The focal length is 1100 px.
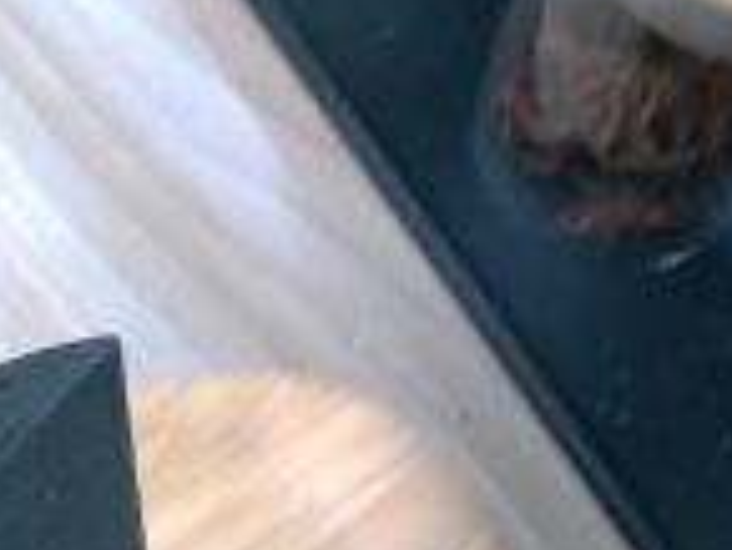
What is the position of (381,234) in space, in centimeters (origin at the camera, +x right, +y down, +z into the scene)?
(0.4, -0.9, 24.9)

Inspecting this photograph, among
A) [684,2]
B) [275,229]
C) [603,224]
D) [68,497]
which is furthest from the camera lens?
[275,229]

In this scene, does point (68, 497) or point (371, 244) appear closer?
point (68, 497)

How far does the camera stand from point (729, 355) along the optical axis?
8.99 inches

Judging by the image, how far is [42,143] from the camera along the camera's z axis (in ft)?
0.83

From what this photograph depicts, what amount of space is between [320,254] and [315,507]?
11.5 cm

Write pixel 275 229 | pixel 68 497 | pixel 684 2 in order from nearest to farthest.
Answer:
pixel 68 497 → pixel 684 2 → pixel 275 229

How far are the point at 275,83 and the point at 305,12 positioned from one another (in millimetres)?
18

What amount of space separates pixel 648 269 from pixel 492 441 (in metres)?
0.05

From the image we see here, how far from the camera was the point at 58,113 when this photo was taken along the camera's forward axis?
25.5 cm

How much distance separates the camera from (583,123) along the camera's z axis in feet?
0.68

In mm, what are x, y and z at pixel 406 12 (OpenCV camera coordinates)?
(10, -62, 261)

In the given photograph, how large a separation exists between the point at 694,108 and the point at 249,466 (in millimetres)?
104

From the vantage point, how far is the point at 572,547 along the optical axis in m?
0.22

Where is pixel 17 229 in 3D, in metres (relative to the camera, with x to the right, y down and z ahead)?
(-0.071, -0.009, 0.242)

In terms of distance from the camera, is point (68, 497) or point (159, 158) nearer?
point (68, 497)

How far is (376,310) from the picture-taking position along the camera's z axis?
0.24 metres

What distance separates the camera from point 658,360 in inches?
8.93

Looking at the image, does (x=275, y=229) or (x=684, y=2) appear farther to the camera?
(x=275, y=229)

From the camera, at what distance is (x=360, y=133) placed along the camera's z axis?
0.775 feet

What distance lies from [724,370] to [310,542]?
126 mm

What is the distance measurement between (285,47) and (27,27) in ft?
0.20

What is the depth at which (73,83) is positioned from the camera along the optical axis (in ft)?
0.85
